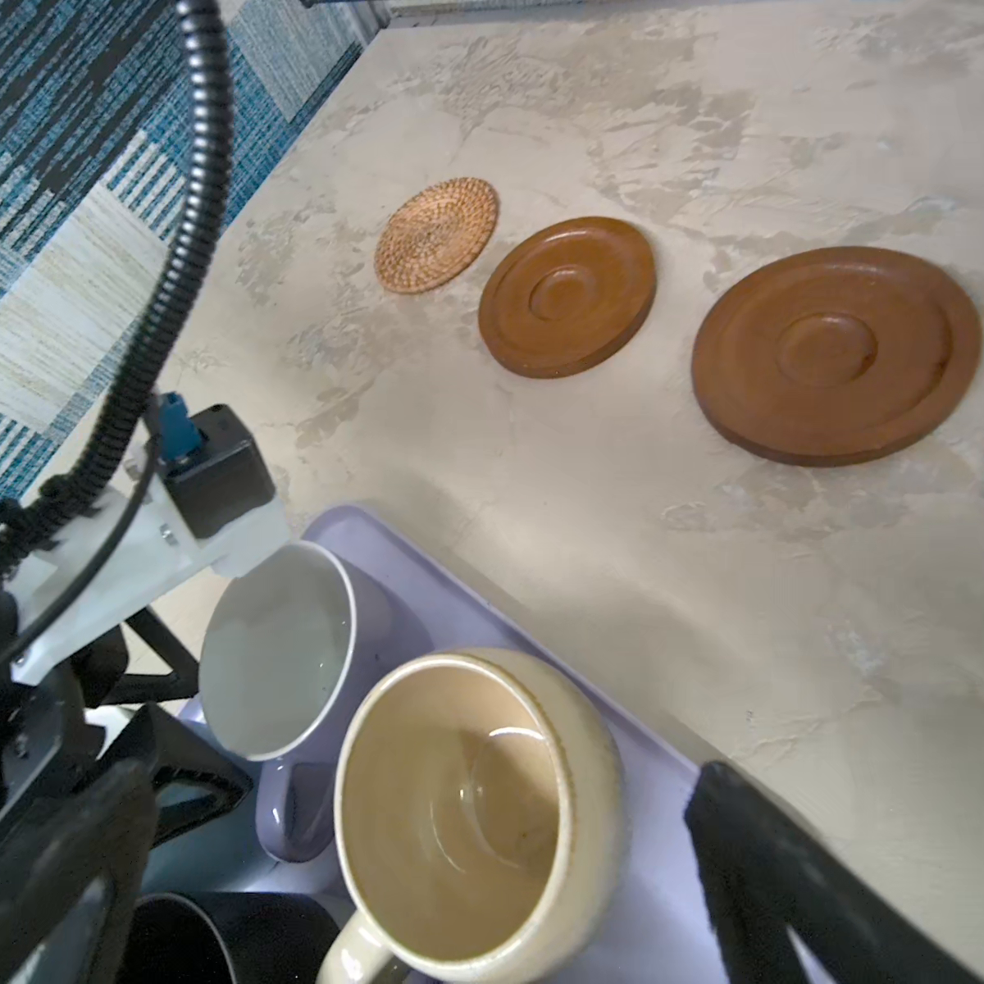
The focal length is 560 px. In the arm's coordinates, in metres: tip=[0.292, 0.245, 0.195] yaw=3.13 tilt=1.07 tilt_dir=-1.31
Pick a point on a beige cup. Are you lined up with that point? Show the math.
Beige cup: at (476, 804)
Going straight down, the gripper lands at: (554, 815)
Error right in the picture ≈ -0.055 m
Error up in the picture ≈ 0.006 m
Picture right, in the arm's axes = (cos(yaw), sin(yaw)) = (cos(3.13), sin(3.13)) = (-1.000, 0.012)
Picture up, in the arm's axes = (-sin(yaw), cos(yaw)) = (-0.012, -1.000)
Move = error right × picture right + error up × picture up = -0.055 × (-1.000, 0.012) + 0.006 × (-0.012, -1.000) = (0.055, -0.007) m
New position = tip + move = (0.292, 0.245) + (0.055, -0.007) = (0.347, 0.238) m
Distance to move = √(0.055² + (-0.007)²) = 0.055 m
Lined up (within 0.02 m)? 0.055 ≥ 0.02, so no
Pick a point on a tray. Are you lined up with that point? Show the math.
Tray: at (657, 945)
Going straight down, the gripper lands at: (554, 815)
Error right in the picture ≈ 0.011 m
Error up in the picture ≈ -0.039 m
Picture right, in the arm's axes = (cos(yaw), sin(yaw)) = (cos(3.13), sin(3.13)) = (-1.000, 0.012)
Picture up, in the arm's axes = (-sin(yaw), cos(yaw)) = (-0.012, -1.000)
Move = error right × picture right + error up × picture up = 0.011 × (-1.000, 0.012) + (-0.039) × (-0.012, -1.000) = (-0.011, 0.039) m
New position = tip + move = (0.292, 0.245) + (-0.011, 0.039) = (0.281, 0.284) m
Distance to move = √((-0.011)² + 0.039²) = 0.041 m
Lined up (within 0.02 m)? 0.041 ≥ 0.02, so no
